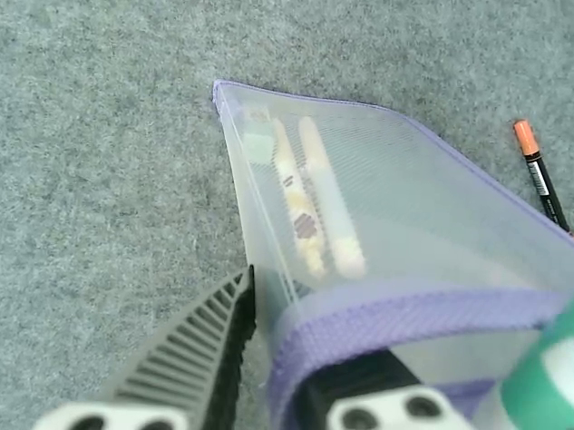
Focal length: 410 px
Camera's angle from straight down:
14 degrees
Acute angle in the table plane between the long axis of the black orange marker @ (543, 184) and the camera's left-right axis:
63 degrees
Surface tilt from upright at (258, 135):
43 degrees
